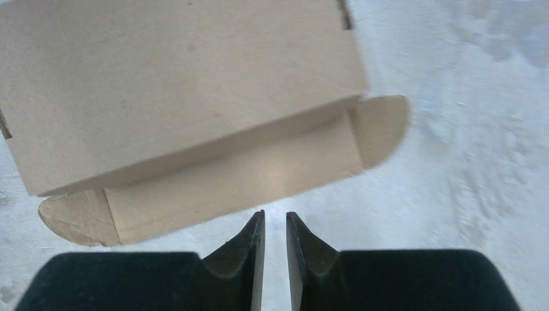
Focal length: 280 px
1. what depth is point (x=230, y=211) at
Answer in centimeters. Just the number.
19.8
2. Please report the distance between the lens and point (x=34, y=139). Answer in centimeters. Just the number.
13.8
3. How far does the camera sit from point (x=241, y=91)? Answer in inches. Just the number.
5.3
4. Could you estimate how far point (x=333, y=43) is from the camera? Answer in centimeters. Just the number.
13.2
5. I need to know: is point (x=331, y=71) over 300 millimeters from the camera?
nope
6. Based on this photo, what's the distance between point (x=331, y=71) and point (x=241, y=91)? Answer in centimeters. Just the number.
4.4
